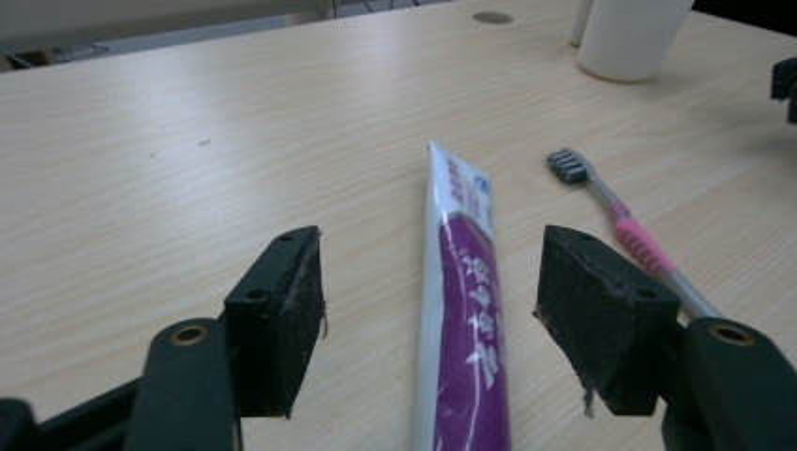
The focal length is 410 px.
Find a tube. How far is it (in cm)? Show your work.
Location: (461, 282)
Edge pixels: (421, 296), (500, 296)
Size in the image = 500 - 421 = 79 px
Physical size ≈ 3.3 cm
Depth = focal length * physical size / size in the image = 410 * 3.3 / 79 = 17.1 cm
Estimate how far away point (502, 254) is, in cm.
21.4
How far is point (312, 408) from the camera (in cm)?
15.4
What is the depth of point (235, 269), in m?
0.21
